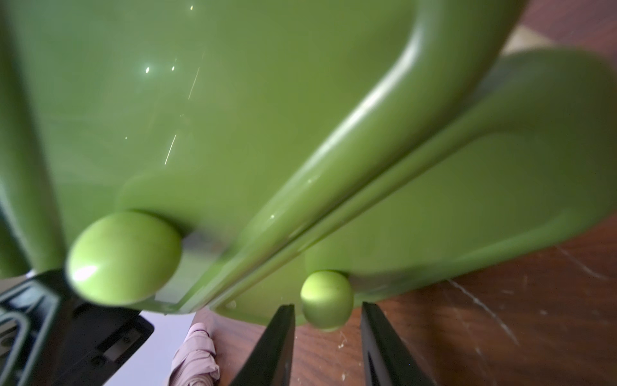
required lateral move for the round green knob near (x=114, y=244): Left
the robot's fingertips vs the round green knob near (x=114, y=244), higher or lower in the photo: Lower
